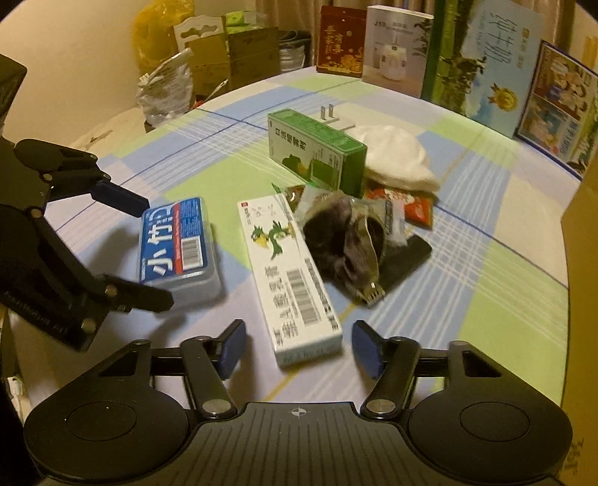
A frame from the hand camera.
The estimated depth of point (x=432, y=345) from the camera is 0.161 m.
Of point (x=316, y=70) and point (x=169, y=455), the camera is closer to point (x=169, y=455).
From the lens, point (x=477, y=256) is about 0.210 m away.
Measured in 3D, the distance from point (x=402, y=306) to point (x=473, y=132) is 0.385 m.
Between point (x=402, y=306) and point (x=267, y=382), the lens is nearest to point (x=267, y=382).
From the viewpoint of this photo, point (x=473, y=132) is 0.373 m away.
